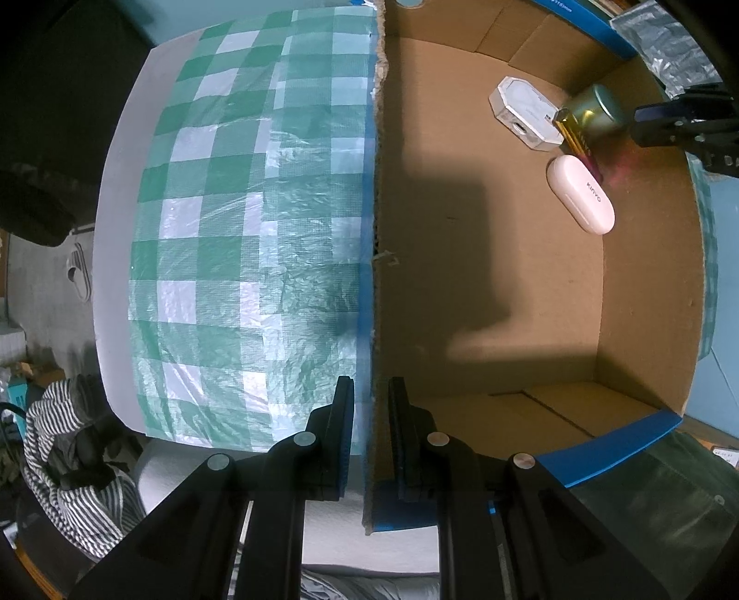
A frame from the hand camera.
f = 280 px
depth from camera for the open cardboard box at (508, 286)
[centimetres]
Approximately 18.1 centimetres
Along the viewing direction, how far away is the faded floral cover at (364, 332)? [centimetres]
No faded floral cover in this image
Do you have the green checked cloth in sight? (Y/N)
Y
